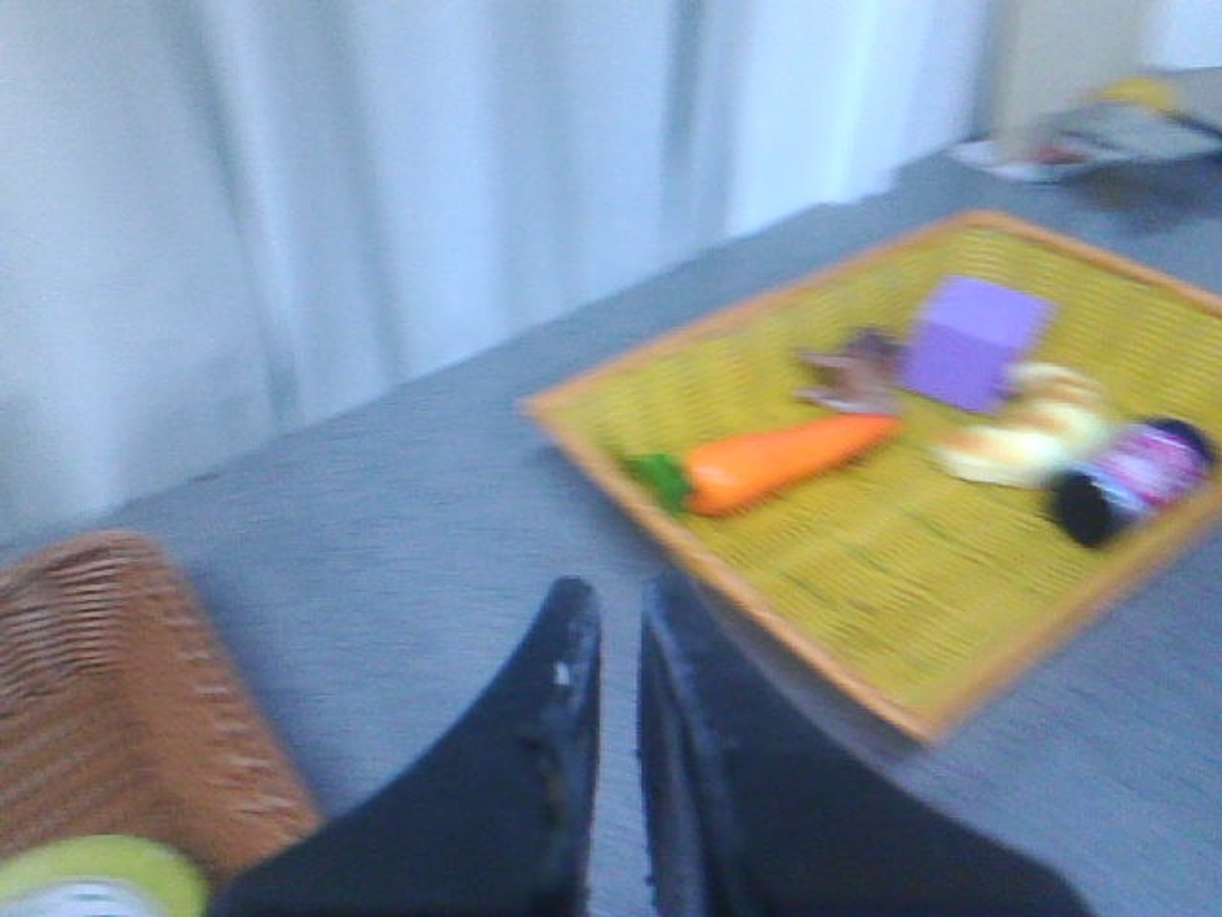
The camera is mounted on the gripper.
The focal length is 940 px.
- Measure the width of the purple block from the image. (Unit: meters) Round it.
- 0.06 m
- What is the depth value of the brown basket at pixel (134,734)? (Unit: meters) Round it.
- 0.42 m
- Tell which is farther away: the purple block or the yellow basket at pixel (919,583).
- the purple block
